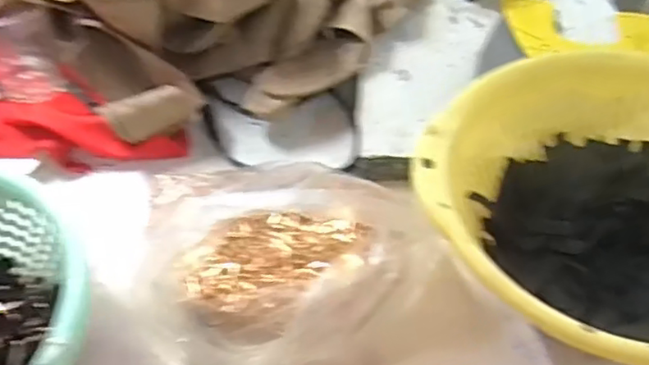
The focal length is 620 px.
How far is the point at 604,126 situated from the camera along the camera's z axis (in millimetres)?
512

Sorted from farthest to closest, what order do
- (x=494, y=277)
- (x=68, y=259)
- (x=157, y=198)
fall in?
(x=157, y=198) → (x=68, y=259) → (x=494, y=277)

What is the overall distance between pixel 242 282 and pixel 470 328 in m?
0.175

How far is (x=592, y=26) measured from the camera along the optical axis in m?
0.676

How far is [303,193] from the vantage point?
0.433 metres

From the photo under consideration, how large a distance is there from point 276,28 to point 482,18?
0.758 ft

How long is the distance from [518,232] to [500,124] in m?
0.098

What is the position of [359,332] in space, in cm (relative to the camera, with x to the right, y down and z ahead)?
(2.7, 10.9, 44.5)

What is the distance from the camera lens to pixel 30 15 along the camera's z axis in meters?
0.633

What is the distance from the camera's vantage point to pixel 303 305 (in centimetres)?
45.5

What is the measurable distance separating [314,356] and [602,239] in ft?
0.765

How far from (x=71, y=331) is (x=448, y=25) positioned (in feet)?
1.617

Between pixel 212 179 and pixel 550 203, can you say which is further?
pixel 212 179

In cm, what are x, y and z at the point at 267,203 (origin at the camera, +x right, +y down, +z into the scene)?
(-3.7, 1.5, 42.8)

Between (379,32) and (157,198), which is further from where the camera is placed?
(379,32)

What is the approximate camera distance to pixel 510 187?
0.501 metres

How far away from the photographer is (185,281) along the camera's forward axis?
474mm

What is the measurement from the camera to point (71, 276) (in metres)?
0.401

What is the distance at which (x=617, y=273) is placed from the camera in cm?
43.0

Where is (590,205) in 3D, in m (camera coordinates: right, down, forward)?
(0.210, 0.018, 0.464)

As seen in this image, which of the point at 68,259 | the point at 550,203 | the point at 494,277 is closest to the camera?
the point at 494,277

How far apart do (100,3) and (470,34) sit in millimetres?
370

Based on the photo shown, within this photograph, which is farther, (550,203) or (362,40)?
(362,40)
